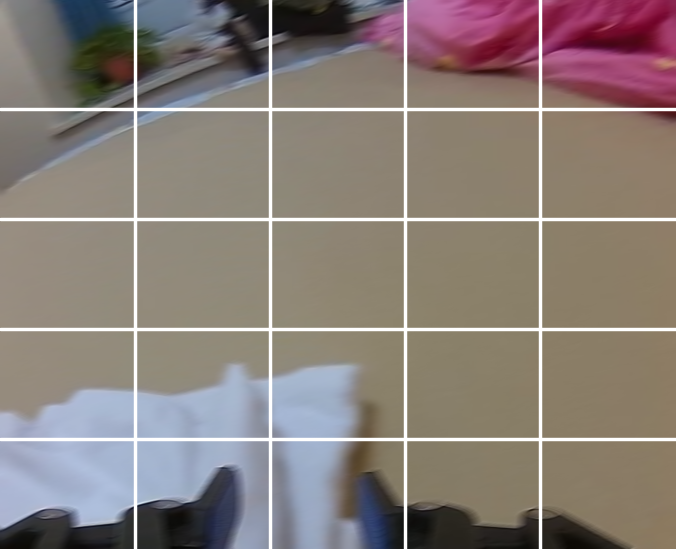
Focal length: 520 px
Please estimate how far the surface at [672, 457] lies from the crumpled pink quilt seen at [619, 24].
Close to 70.9 cm.
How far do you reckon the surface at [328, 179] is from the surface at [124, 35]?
Roughly 186.0 cm in a straight line.
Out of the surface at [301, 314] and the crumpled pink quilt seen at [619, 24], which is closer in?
The surface at [301, 314] is nearer the lens.
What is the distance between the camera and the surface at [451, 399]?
The depth is 28.4 cm.
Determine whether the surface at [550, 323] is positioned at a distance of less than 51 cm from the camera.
Yes.
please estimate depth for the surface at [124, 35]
Roughly 194.6 cm from the viewpoint.
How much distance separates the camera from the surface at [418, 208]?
About 48.4 cm from the camera.
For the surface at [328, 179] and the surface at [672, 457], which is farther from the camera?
The surface at [328, 179] sits farther back.
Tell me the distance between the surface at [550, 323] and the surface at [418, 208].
About 20.1 cm, straight-line.
